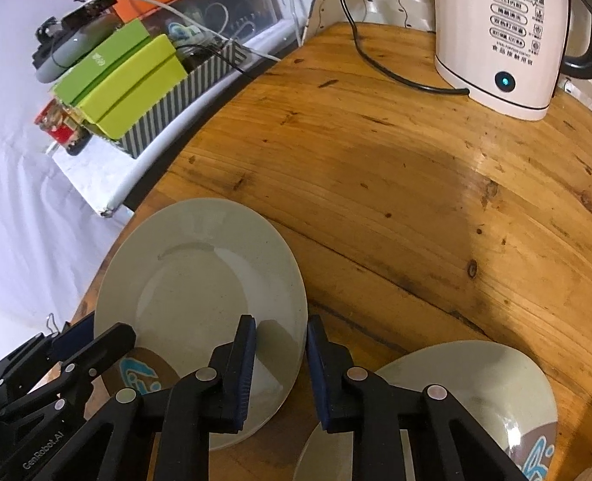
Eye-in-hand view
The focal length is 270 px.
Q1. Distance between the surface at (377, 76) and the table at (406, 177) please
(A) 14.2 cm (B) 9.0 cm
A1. A

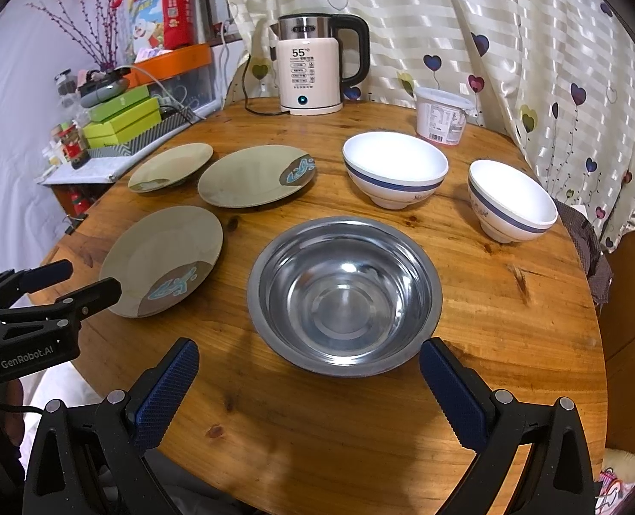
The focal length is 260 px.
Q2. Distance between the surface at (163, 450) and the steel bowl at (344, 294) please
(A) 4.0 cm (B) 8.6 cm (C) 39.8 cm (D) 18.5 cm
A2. D

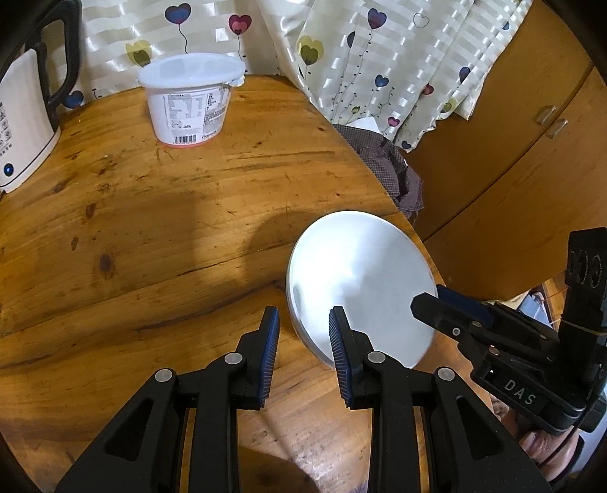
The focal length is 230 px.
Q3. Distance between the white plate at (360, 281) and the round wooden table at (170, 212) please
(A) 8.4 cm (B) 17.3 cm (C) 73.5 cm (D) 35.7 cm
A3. B

